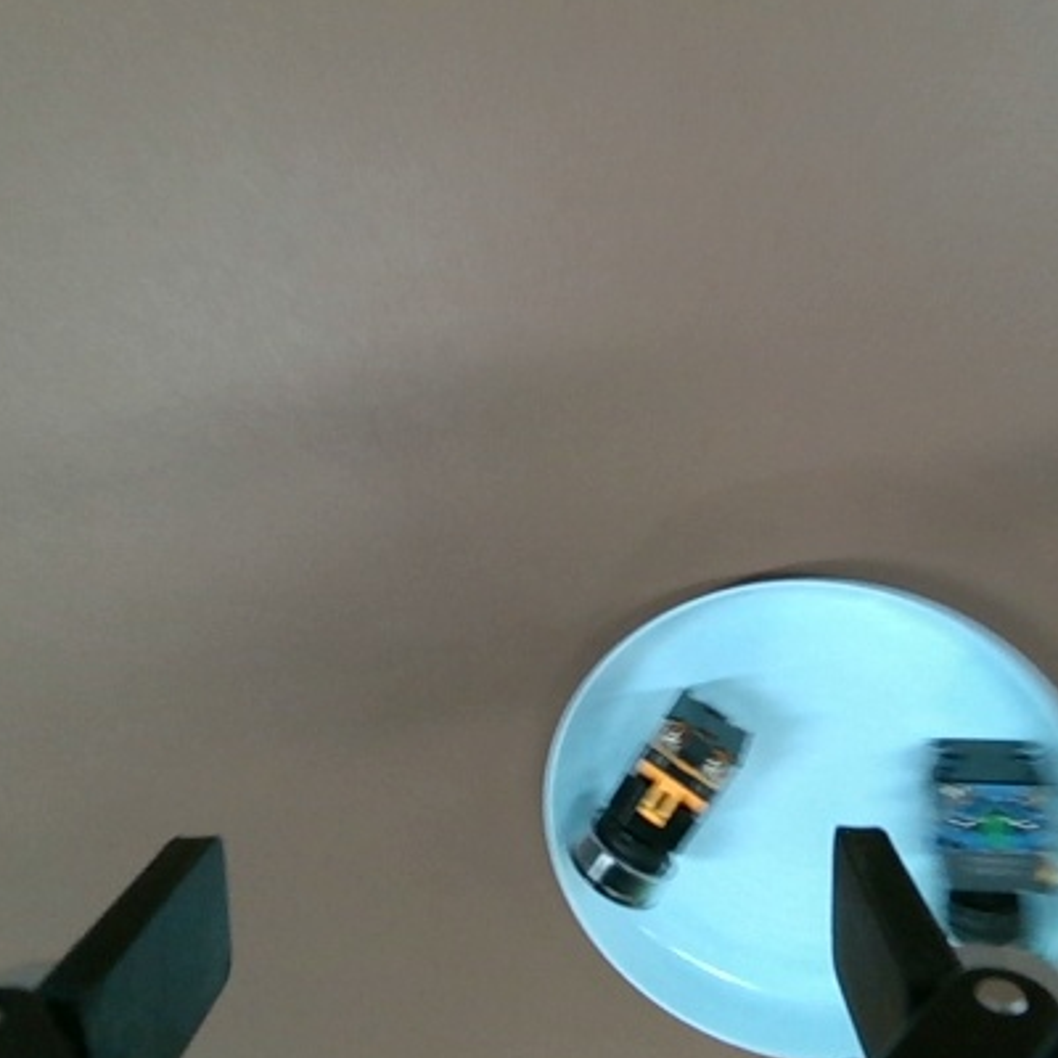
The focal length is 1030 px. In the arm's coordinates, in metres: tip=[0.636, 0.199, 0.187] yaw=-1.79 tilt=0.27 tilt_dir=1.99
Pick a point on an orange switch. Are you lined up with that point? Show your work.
Orange switch: at (659, 800)
Spot straight below the gripper: (693, 509)
Offset right in the image ≈ -0.005 m
Offset up in the image ≈ -0.084 m
Image right, in the arm's axes = (cos(yaw), sin(yaw)) = (cos(-1.79), sin(-1.79)) = (-0.217, -0.976)
Image up, in the arm's axes = (-sin(yaw), cos(yaw)) = (0.976, -0.217)
Move = offset right × image right + offset up × image up = -0.005 × (-0.217, -0.976) + (-0.084) × (0.976, -0.217) = (-0.081, 0.023) m
Target = tip + move = (0.636, 0.199) + (-0.081, 0.023) = (0.555, 0.222) m
Distance to move = √((-0.081)² + 0.023²) = 0.084 m
Lined up (within 0.02 m)? 0.084 ≥ 0.02, so no
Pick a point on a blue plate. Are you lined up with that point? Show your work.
Blue plate: at (831, 691)
Spot straight below the gripper: (693, 509)
Offset right in the image ≈ 0.047 m
Offset up in the image ≈ -0.061 m
Image right, in the arm's axes = (cos(yaw), sin(yaw)) = (cos(-1.79), sin(-1.79)) = (-0.217, -0.976)
Image up, in the arm's axes = (-sin(yaw), cos(yaw)) = (0.976, -0.217)
Move = offset right × image right + offset up × image up = 0.047 × (-0.217, -0.976) + (-0.061) × (0.976, -0.217) = (-0.070, -0.033) m
Target = tip + move = (0.636, 0.199) + (-0.070, -0.033) = (0.566, 0.166) m
Distance to move = √((-0.070)² + (-0.033)²) = 0.077 m
Lined up (within 0.02 m)? 0.077 ≥ 0.02, so no
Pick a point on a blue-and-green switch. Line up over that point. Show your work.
Blue-and-green switch: at (995, 818)
Spot straight below the gripper: (693, 509)
Offset right in the image ≈ 0.099 m
Offset up in the image ≈ -0.087 m
Image right, in the arm's axes = (cos(yaw), sin(yaw)) = (cos(-1.79), sin(-1.79)) = (-0.217, -0.976)
Image up, in the arm's axes = (-sin(yaw), cos(yaw)) = (0.976, -0.217)
Move = offset right × image right + offset up × image up = 0.099 × (-0.217, -0.976) + (-0.087) × (0.976, -0.217) = (-0.106, -0.078) m
Target = tip + move = (0.636, 0.199) + (-0.106, -0.078) = (0.530, 0.121) m
Distance to move = √((-0.106)² + (-0.078)²) = 0.132 m
Already lined up (within 0.02 m)? 0.132 ≥ 0.02, so no
